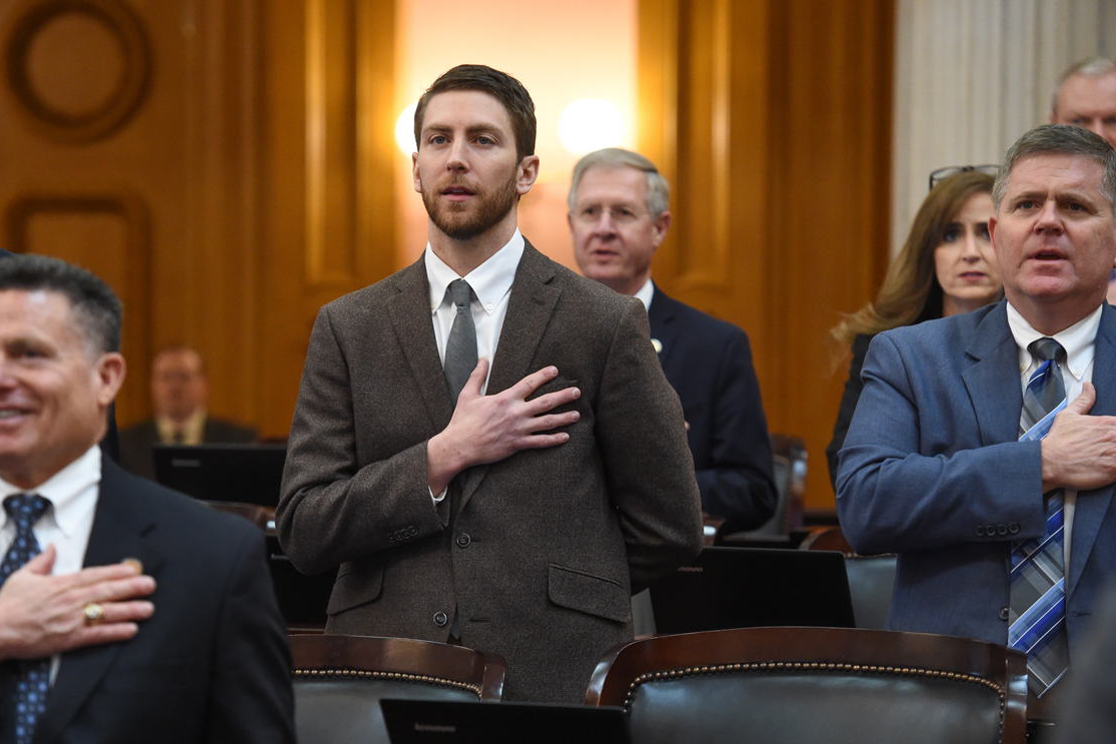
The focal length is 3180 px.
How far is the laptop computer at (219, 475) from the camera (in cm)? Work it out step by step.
Opposite edges: (155, 475), (282, 475)
Actual size ≈ 33.4 cm
Apparent size = 282 - 155 = 127 px
Distance = focal length · actual size / apparent size = 3180 · 33.4 / 127 = 836.3 cm
